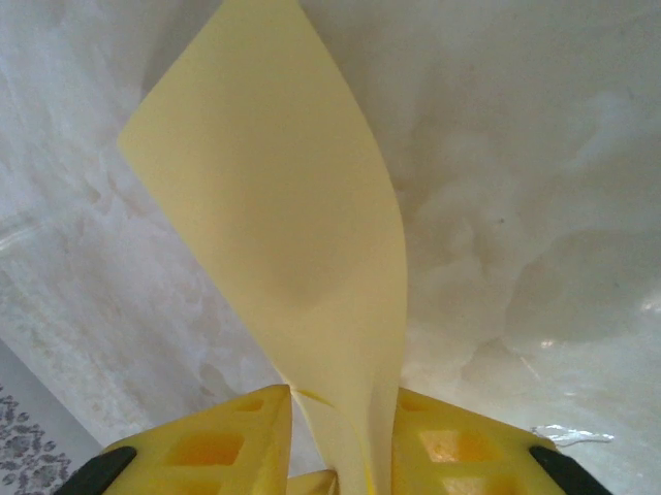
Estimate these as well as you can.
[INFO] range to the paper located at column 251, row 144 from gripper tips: 6.5 cm
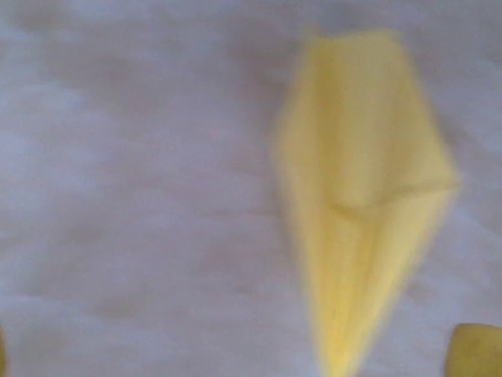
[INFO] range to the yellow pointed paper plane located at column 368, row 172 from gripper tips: 20.8 cm
